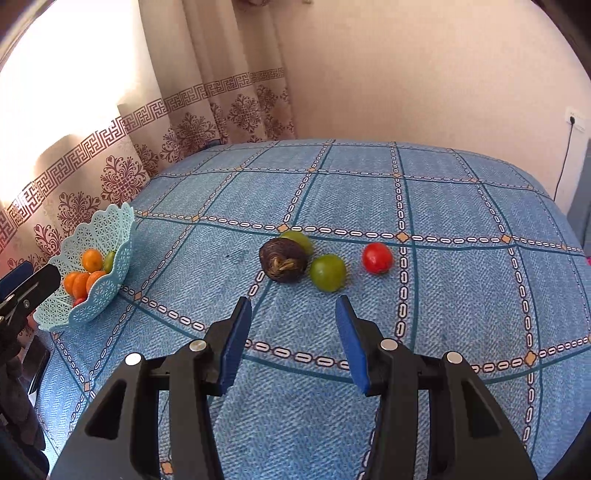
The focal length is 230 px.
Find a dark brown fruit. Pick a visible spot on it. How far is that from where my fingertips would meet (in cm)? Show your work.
Where the fingertips would meet: pixel (294, 306), depth ≈ 12.9 cm
Dark brown fruit: pixel (283, 259), depth ≈ 17.8 cm
Forward = object depth - fingertip depth = 17.8 - 12.9 = 4.9 cm
Right of the fingertips ≈ -0.8 cm
Down from the fingertips ≈ -2.4 cm
Total distance = √(forward² + right² + down²) = √(4.9² + (-0.8)² + (-2.4)²) = 5.5 cm
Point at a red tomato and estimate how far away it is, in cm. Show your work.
Position in the image: (377, 257)
Opposite edges: (372, 242), (381, 274)
Size in pixels = √((381 - 372)² + (274 - 242)²) = 33 px
True size ≈ 2.7 cm
Distance = focal length · true size / size in pixels = 230 · 2.7 / 33 = 18.8 cm
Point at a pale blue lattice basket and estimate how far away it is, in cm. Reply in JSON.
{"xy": [107, 236], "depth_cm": 27.1}
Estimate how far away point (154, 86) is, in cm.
37.0
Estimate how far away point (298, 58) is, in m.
0.763
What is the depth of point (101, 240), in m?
0.269
